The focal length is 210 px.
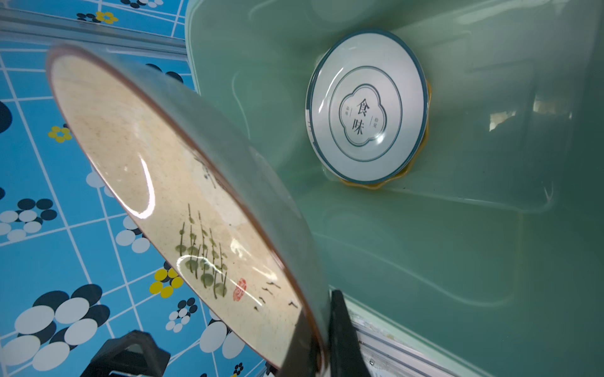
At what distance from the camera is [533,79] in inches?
7.88

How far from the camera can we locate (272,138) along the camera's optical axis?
0.330m

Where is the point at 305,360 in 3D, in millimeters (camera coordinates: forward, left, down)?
(61, 2, 48)

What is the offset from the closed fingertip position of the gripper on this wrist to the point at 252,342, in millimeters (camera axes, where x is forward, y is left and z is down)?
(52, 43, 53)

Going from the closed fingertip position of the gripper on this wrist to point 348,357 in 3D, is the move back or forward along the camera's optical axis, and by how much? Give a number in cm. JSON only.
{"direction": "back", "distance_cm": 3.3}

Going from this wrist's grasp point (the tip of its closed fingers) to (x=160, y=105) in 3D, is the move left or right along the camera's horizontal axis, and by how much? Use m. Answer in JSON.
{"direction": "left", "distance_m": 0.042}

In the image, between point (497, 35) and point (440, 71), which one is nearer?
point (497, 35)

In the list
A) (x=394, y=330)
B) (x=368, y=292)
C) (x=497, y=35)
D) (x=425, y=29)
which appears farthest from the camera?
(x=425, y=29)

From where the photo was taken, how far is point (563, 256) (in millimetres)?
161

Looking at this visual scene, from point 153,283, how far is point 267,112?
21.07 inches

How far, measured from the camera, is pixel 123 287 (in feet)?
1.653

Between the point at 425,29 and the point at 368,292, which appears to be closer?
the point at 368,292

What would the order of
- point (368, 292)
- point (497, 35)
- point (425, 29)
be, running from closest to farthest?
point (368, 292) < point (497, 35) < point (425, 29)

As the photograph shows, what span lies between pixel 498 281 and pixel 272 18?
0.309 metres

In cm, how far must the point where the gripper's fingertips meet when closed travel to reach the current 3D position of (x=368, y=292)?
8.1

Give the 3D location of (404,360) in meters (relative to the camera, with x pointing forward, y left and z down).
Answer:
(0.376, -0.161, 0.294)

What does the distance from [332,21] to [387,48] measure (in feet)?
0.232

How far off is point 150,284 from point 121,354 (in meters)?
0.412

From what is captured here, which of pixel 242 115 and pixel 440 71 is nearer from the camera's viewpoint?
pixel 440 71

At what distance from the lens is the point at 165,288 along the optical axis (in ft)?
1.842

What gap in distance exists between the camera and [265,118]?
316mm

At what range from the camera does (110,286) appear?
19.23 inches

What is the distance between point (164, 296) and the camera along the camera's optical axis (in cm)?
55.8

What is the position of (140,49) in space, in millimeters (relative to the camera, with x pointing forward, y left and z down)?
(550, 455, -330)

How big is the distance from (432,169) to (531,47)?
137 millimetres

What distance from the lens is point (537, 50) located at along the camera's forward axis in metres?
0.195

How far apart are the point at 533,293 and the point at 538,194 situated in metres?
0.128
